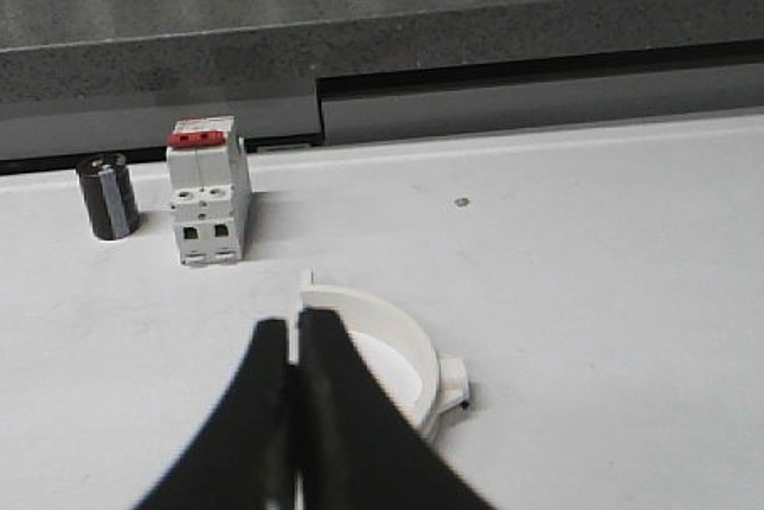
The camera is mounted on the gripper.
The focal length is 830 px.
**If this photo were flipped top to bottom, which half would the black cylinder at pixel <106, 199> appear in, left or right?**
Left

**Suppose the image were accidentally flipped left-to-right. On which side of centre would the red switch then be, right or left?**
Right

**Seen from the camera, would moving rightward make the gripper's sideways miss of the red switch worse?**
Yes

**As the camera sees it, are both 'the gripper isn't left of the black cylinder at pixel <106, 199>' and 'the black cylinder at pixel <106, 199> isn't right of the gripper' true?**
Yes

